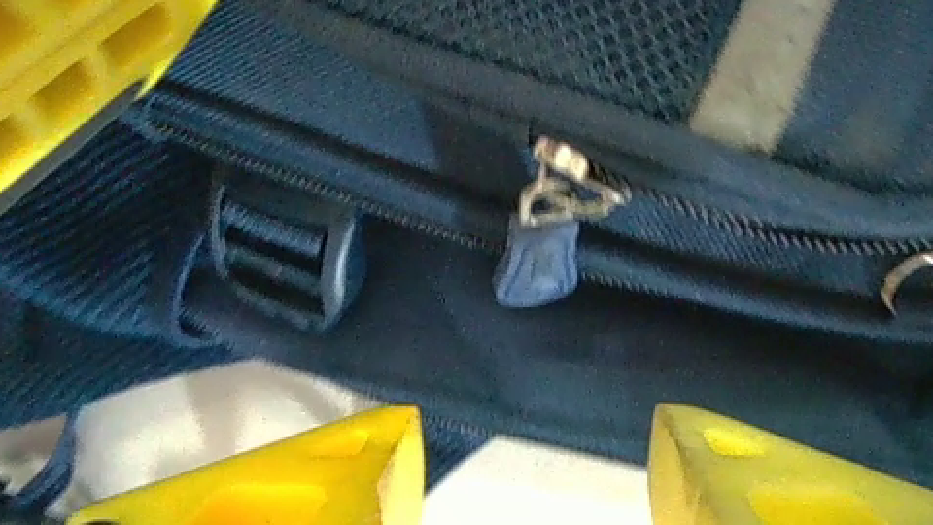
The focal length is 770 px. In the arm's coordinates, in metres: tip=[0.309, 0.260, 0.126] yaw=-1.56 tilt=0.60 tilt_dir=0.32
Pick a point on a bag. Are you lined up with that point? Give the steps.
Bag: pixel (654, 57)
Going straight down, the gripper lands at: (592, 378)
Gap right in the picture ~ 0.014 m
Gap up in the picture ~ 0.046 m
Picture right, in the arm's axes = (cos(yaw), sin(yaw)) = (cos(-1.56), sin(-1.56)) = (0.011, -1.000)
Picture up, in the arm's axes = (-sin(yaw), cos(yaw)) = (1.000, 0.011)
Move = gap right * picture right + gap up * picture up = 0.014 * (0.011, -1.000) + 0.046 * (1.000, 0.011) = (0.046, -0.013) m
Goal = tip + move = (0.309, 0.260) + (0.046, -0.013) = (0.355, 0.247) m
Length of the move = sqrt(0.046**2 + (-0.013)**2) = 0.048 m
Lined up (within 0.02 m)? 0.048 >= 0.02, so no
